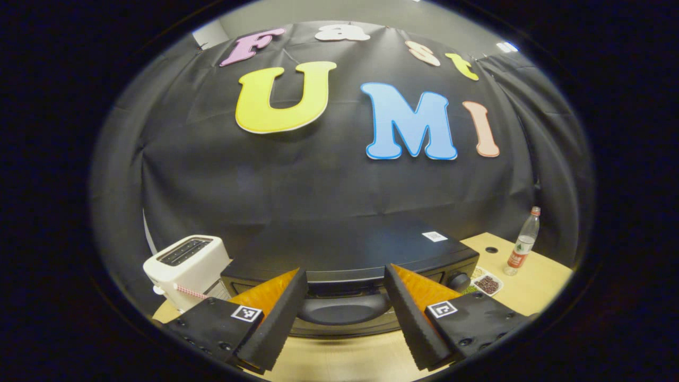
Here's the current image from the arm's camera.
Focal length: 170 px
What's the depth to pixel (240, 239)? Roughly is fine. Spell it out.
nineteen inches
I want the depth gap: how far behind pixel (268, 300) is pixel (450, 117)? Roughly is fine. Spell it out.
sixteen inches
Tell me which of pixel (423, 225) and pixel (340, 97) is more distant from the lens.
pixel (340, 97)
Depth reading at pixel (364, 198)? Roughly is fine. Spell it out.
twenty inches
